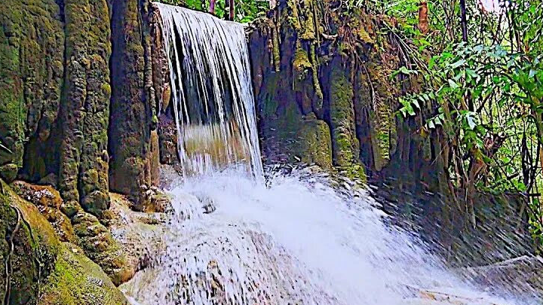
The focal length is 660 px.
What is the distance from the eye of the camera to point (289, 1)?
37.7 feet

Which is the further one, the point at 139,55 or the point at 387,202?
the point at 387,202

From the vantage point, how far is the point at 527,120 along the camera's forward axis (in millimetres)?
5718

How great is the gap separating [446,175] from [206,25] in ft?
15.5

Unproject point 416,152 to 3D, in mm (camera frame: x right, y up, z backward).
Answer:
(2456, -2, -11306)

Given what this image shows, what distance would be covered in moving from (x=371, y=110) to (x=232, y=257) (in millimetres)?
5271

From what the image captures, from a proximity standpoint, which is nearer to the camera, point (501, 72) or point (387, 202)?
point (501, 72)

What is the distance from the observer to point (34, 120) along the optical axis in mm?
6738

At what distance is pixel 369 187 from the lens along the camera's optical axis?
10.8m

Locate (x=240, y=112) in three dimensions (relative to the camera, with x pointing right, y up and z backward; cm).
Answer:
(-50, 63, -1042)

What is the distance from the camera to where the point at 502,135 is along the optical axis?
11.2m

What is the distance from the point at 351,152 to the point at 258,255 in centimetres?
435

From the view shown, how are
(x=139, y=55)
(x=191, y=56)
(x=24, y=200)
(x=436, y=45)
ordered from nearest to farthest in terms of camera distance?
(x=24, y=200)
(x=139, y=55)
(x=191, y=56)
(x=436, y=45)

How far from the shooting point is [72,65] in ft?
23.8

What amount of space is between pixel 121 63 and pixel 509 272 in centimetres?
645

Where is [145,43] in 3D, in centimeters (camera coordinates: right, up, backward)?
(-165, 143, -857)

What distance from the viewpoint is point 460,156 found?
37.2 ft

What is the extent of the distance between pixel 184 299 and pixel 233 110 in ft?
15.2

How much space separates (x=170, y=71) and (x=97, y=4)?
5.88 ft

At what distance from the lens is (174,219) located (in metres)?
7.79

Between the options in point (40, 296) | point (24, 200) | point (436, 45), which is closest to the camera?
point (40, 296)

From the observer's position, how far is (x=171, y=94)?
9.45m

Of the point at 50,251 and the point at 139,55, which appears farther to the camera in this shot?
the point at 139,55
